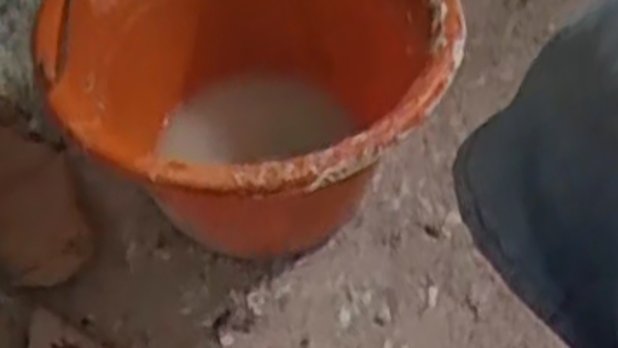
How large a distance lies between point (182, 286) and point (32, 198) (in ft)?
0.399

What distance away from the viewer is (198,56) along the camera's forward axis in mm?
764

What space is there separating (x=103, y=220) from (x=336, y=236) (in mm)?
165

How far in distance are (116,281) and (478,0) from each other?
1.191 feet

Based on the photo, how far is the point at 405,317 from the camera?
71.4cm

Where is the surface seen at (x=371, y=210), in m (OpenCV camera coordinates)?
(0.043, 0.026, 0.755)

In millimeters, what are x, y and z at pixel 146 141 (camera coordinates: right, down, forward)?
(-116, -23, 761)

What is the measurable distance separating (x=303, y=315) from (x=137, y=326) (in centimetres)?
11.2

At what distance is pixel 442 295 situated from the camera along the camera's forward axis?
0.721m

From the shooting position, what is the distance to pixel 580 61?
14.58 inches

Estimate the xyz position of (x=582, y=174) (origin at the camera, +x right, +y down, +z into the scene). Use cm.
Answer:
(8.9, 0.0, 35.7)

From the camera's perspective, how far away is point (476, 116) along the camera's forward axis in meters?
0.804

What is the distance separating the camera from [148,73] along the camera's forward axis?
2.453ft

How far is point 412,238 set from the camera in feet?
2.448

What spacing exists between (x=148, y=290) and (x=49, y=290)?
0.219ft

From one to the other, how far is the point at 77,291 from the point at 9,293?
0.046m

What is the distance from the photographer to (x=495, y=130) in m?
0.407

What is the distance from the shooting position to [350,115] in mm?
872
